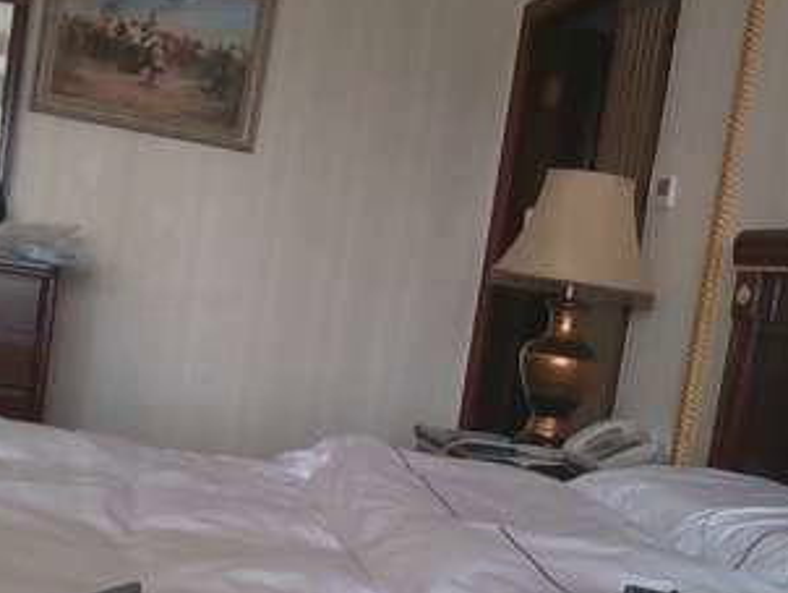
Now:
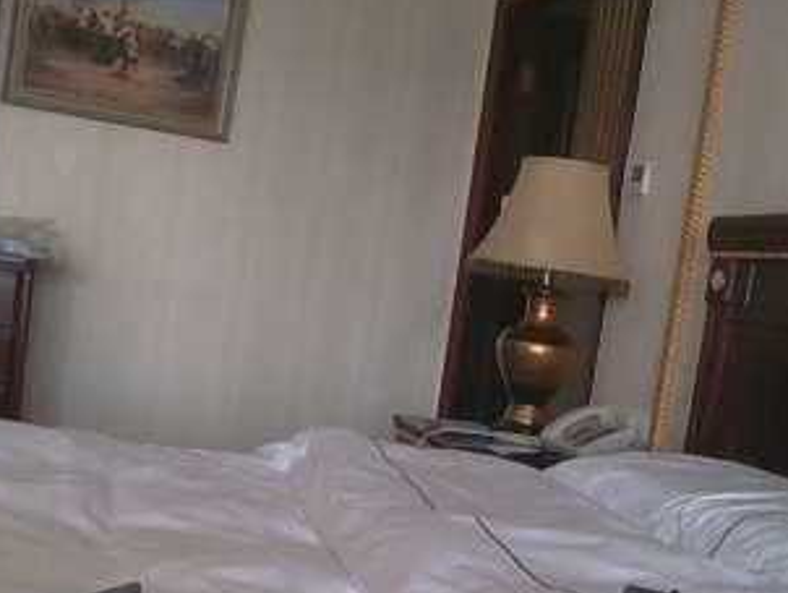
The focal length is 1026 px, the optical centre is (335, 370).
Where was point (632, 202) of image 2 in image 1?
[657, 216]
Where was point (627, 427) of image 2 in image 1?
[650, 441]
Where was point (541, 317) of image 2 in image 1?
[564, 330]
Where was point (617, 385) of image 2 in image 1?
[639, 399]
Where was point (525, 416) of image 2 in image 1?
[547, 429]
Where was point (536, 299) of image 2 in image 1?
[559, 311]
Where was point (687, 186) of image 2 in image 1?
[713, 200]
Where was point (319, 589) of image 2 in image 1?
out of view
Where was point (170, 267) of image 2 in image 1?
[194, 276]
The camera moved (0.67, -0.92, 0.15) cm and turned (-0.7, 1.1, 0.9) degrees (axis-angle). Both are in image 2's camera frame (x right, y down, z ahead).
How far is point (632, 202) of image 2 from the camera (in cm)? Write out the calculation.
In image 1: (657, 216)
Lens distortion: small
Corrected for the turn = (657, 216) rotated by (0.7, -1.1, -0.9) degrees = (634, 199)
Parallax in y = 199 - 202 = -3 px, too small to triangulate
Depth ~ 281.7 cm
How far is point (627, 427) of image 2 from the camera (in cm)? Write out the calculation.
In image 1: (650, 441)
Lens distortion: small
Corrected for the turn = (650, 441) rotated by (0.7, -1.1, -0.9) degrees = (629, 423)
Parallax in y = 423 - 427 = -4 px, too small to triangulate
Depth ~ 246.2 cm
